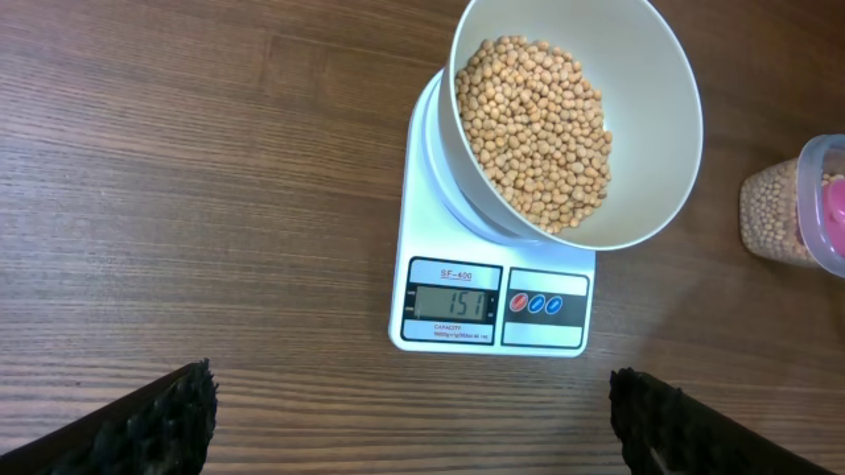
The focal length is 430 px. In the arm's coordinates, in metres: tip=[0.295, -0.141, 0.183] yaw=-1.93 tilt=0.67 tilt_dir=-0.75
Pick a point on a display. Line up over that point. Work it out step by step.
Display: pixel (458, 304)
Where the gripper would land: (335, 332)
Offset right in the picture ~ 0.079 m
Offset up in the picture ~ 0.020 m
Picture right, in the arm's axes = (cos(yaw), sin(yaw)) = (cos(-1.93), sin(-1.93)) = (-0.352, -0.936)
Picture up, in the arm's axes = (-sin(yaw), cos(yaw)) = (0.936, -0.352)
Move = offset right * picture right + offset up * picture up = 0.079 * (-0.352, -0.936) + 0.020 * (0.936, -0.352) = (-0.009, -0.081) m
New position = tip + move = (0.295, -0.141) + (-0.009, -0.081) = (0.286, -0.222) m
Length of the move = sqrt((-0.009)**2 + (-0.081)**2) = 0.081 m
Lined up to begin with (within 0.02 m)? 0.081 >= 0.02, so no
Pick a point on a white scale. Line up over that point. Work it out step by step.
White scale: pixel (491, 288)
Where the gripper would land: (335, 332)
Offset right in the picture ~ 0.103 m
Offset up in the picture ~ 0.031 m
Picture right, in the arm's axes = (cos(yaw), sin(yaw)) = (cos(-1.93), sin(-1.93)) = (-0.352, -0.936)
Picture up, in the arm's axes = (-sin(yaw), cos(yaw)) = (0.936, -0.352)
Move = offset right * picture right + offset up * picture up = 0.103 * (-0.352, -0.936) + 0.031 * (0.936, -0.352) = (-0.007, -0.107) m
New position = tip + move = (0.295, -0.141) + (-0.007, -0.107) = (0.288, -0.248) m
Length of the move = sqrt((-0.007)**2 + (-0.107)**2) = 0.107 m
Lined up to begin with (within 0.02 m)? 0.107 >= 0.02, so no
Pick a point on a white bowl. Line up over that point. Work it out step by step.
White bowl: pixel (614, 32)
Where the gripper would land: (335, 332)
Offset right in the picture ~ 0.161 m
Offset up in the picture ~ 0.195 m
Picture right, in the arm's axes = (cos(yaw), sin(yaw)) = (cos(-1.93), sin(-1.93)) = (-0.352, -0.936)
Picture up, in the arm's axes = (-sin(yaw), cos(yaw)) = (0.936, -0.352)
Move = offset right * picture right + offset up * picture up = 0.161 * (-0.352, -0.936) + 0.195 * (0.936, -0.352) = (0.126, -0.219) m
New position = tip + move = (0.295, -0.141) + (0.126, -0.219) = (0.421, -0.360) m
Length of the move = sqrt(0.126**2 + (-0.219)**2) = 0.253 m
Lined up to begin with (within 0.02 m)? 0.253 >= 0.02, so no
